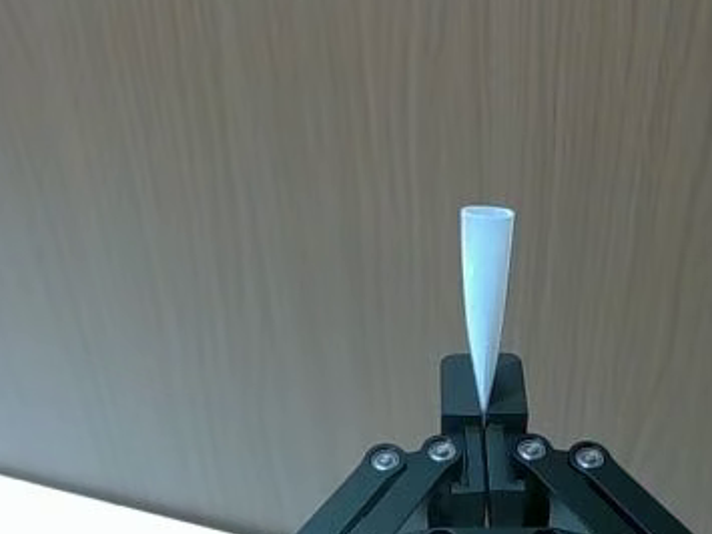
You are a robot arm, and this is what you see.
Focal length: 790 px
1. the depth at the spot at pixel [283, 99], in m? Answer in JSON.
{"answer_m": 0.331}
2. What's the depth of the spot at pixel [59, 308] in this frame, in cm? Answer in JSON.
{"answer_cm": 45.4}
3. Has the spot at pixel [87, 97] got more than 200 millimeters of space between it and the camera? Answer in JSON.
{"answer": true}
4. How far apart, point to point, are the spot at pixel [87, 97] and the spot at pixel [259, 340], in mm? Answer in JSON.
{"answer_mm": 144}
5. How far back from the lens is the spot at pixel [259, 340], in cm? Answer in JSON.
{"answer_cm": 41.3}
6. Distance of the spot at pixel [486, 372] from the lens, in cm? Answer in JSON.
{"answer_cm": 15.6}
